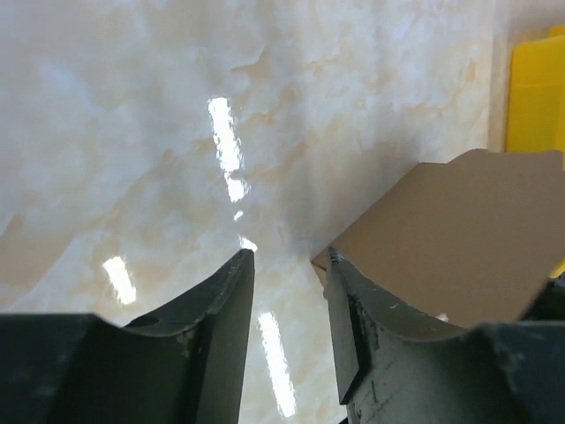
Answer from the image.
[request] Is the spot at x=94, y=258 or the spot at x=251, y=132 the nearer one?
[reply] the spot at x=94, y=258
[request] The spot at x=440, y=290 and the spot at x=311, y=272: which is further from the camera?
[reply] the spot at x=311, y=272
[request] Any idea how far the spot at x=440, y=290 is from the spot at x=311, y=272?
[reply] approximately 9.9 centimetres
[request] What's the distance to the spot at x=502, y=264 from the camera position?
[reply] approximately 16.5 centimetres
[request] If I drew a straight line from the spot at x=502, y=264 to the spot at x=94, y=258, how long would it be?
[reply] approximately 19.9 centimetres
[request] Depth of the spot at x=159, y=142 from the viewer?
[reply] approximately 17.3 centimetres
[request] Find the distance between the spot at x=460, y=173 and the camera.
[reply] approximately 24.5 centimetres
